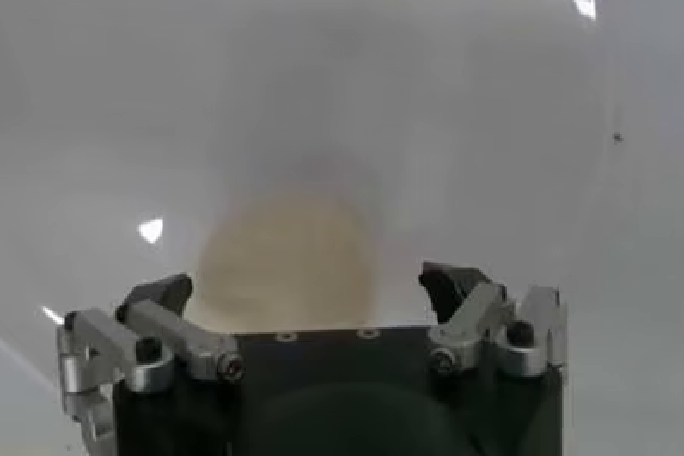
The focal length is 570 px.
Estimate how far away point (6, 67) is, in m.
0.247
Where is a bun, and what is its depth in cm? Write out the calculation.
Pixel: (287, 267)
Endpoints: (198, 263), (373, 263)
Apparent span = 373 - 198 = 175 px
Actual span ≈ 8.3 cm
Distance from the camera = focal length · actual span / apparent span = 570 · 8.3 / 175 = 27.0 cm
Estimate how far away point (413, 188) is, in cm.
27.5
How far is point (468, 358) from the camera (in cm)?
14.8
